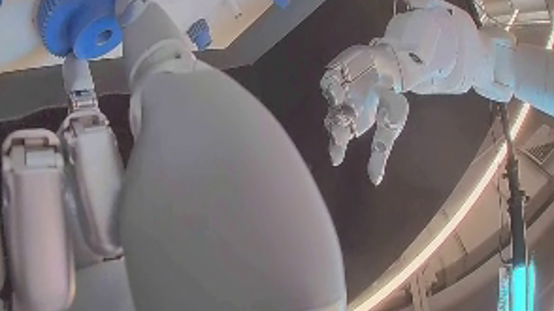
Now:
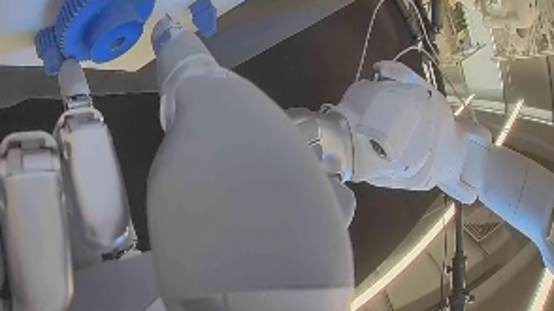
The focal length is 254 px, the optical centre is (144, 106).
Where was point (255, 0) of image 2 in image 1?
out of view
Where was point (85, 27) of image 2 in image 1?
moved
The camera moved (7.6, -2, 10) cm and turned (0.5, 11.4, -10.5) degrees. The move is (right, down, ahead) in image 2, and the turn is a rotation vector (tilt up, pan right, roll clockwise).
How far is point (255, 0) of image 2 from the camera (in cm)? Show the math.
In image 1: out of view, so can't triangulate
Depth by eye ≈ 24.9 cm
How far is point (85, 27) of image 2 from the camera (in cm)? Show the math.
In image 1: it moved, so can't triangulate
Depth by eye ≈ 13.2 cm
